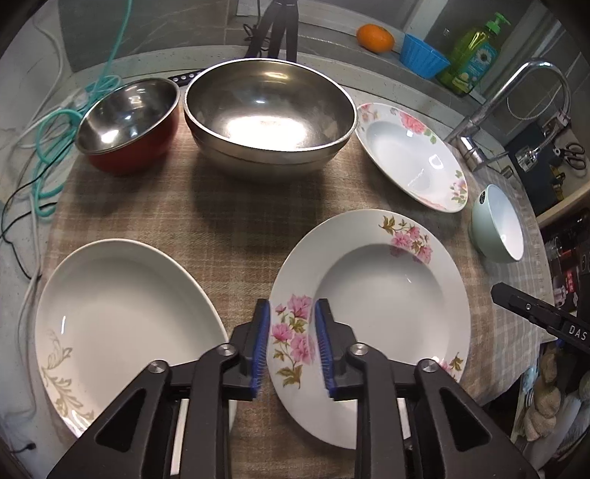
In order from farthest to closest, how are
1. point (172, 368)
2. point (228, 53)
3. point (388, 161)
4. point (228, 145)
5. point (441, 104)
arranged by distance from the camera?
point (441, 104) > point (228, 53) > point (388, 161) > point (228, 145) > point (172, 368)

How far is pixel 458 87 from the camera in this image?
1.176 feet

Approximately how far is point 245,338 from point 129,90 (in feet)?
0.863

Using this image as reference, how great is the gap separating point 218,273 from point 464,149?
0.443m

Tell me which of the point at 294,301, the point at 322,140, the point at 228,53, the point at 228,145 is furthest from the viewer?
the point at 228,53

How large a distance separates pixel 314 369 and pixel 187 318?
0.096 m

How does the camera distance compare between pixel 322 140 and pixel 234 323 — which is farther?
pixel 322 140

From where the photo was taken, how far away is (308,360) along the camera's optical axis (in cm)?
14.3

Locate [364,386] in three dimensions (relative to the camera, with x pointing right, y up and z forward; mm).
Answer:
(22, -45, 59)

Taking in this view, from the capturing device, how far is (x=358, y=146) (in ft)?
0.860

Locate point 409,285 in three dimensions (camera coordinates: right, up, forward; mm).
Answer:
(109, -43, 199)

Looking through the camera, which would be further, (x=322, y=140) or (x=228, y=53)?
(x=228, y=53)

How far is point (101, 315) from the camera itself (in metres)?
0.133

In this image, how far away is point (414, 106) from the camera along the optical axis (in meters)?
0.414

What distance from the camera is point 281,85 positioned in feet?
0.661

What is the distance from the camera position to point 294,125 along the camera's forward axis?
0.217 m

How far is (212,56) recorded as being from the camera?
302 millimetres

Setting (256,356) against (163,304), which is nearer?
(256,356)

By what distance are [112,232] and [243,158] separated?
0.136 metres

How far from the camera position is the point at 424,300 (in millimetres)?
196

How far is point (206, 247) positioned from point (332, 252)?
0.099m

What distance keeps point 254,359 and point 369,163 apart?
0.806ft

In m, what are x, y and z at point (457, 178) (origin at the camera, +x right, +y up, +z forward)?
(0.224, 0.086, 0.257)
